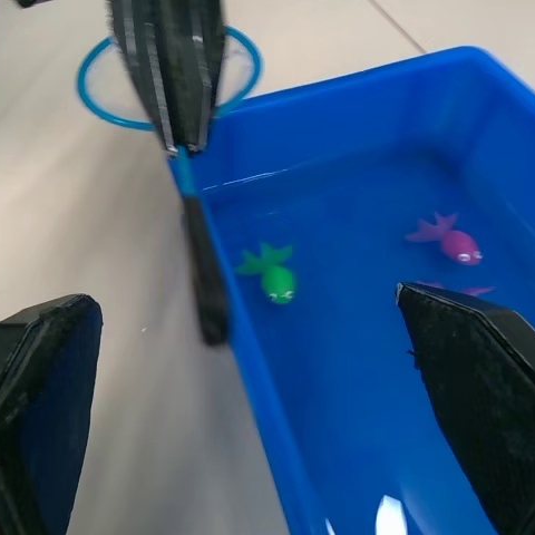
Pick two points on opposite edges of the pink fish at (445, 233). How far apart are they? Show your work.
Physical size: about 3.5 cm
Endpoints: (418, 221), (477, 247)
Apparent size = sqrt((477 - 418)^2 + (247 - 221)^2) = 64 px
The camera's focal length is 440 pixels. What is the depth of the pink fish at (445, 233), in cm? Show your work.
Distance = focal length * physical size / apparent size = 440 * 3.5 / 64 = 24.1 cm
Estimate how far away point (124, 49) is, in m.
0.129
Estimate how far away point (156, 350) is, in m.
0.237
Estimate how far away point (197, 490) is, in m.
0.197
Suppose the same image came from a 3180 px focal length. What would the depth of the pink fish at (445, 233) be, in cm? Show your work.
Distance = focal length * physical size / apparent size = 3180 * 3.5 / 64 = 173.9 cm
